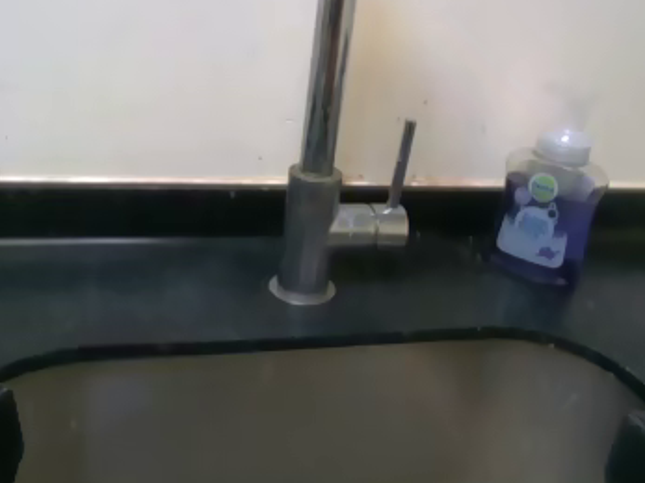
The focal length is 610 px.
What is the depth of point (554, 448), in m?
0.439
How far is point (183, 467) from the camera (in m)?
0.403
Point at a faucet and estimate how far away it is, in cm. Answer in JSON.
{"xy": [326, 225], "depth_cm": 41.7}
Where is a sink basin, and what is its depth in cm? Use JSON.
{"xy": [404, 444], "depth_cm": 44.8}
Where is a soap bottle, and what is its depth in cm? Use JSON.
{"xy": [558, 184], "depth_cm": 48.7}
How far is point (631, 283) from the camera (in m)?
0.528
